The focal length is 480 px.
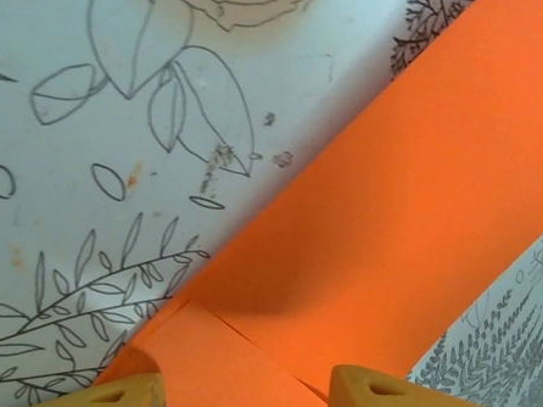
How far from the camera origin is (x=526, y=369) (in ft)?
0.836

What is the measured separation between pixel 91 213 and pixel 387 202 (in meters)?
0.070

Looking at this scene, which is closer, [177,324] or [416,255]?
[177,324]

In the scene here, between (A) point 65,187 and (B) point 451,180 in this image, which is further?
(B) point 451,180

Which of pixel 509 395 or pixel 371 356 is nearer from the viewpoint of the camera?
pixel 371 356

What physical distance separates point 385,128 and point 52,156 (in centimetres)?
7.0

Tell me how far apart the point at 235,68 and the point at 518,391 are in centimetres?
25.8

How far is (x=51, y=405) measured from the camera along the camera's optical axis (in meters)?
0.072

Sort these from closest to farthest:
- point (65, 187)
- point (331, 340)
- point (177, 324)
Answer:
point (65, 187) → point (177, 324) → point (331, 340)

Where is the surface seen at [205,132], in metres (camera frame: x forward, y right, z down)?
(0.079, -0.011, -0.012)

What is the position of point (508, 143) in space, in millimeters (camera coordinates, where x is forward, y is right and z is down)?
(139, 66, -17)

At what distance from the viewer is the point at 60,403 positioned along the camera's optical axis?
73 mm

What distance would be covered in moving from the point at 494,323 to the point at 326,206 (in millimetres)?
134

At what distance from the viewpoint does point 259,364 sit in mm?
108

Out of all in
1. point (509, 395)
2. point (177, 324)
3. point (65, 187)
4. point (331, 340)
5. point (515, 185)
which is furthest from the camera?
point (509, 395)

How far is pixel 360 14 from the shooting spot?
93 millimetres

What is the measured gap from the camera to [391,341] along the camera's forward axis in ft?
0.469

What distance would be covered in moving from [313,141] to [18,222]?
56 millimetres

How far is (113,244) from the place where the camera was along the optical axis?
0.247ft

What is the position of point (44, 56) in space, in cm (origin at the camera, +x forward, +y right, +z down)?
(5.9, -2.9, -1.9)

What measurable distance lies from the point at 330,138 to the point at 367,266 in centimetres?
3.7

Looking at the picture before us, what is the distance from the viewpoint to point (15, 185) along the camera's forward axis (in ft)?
0.205

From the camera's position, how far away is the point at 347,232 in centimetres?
11.0
